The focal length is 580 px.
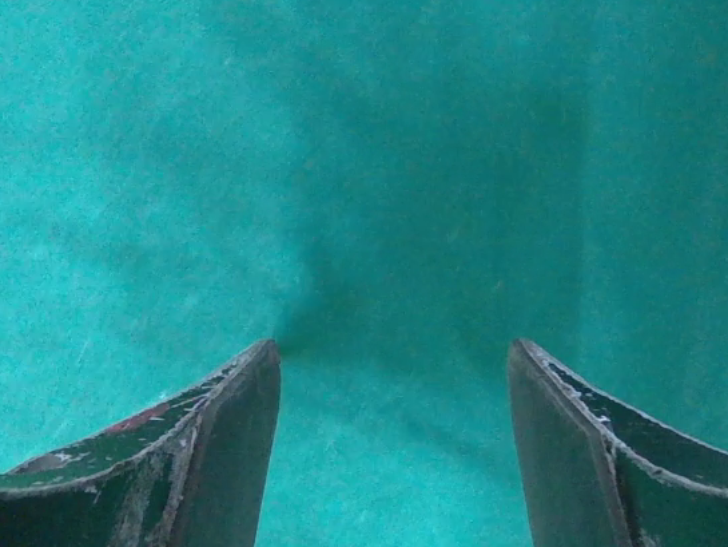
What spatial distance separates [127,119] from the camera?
14.5 centimetres

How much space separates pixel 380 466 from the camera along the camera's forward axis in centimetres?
16.9

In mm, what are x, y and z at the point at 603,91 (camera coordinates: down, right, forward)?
(-46, 61, 141)

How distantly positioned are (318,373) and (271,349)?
2.2cm

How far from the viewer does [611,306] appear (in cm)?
15.6

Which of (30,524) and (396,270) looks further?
(396,270)

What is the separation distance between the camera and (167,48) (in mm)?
140

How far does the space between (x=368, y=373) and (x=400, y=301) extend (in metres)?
0.023

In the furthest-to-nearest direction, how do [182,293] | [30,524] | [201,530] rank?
[182,293] > [201,530] > [30,524]

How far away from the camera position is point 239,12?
0.450 feet

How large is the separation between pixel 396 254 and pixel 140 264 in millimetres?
67

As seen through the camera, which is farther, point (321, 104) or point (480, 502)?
point (480, 502)

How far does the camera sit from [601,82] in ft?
0.461

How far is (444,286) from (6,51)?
121 mm

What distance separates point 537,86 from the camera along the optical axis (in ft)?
0.461

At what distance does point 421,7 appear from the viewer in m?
0.136

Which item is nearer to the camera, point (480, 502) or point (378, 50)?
point (378, 50)

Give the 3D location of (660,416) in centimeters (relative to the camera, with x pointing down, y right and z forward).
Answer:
(4.3, 8.9, 16.6)

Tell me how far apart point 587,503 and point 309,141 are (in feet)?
0.334

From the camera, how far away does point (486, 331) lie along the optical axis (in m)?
0.157

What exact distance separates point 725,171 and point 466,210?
7.3cm

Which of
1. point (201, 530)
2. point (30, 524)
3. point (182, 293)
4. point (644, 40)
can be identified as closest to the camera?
point (30, 524)

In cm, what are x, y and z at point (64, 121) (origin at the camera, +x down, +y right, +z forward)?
(-3.7, -7.3, 14.6)
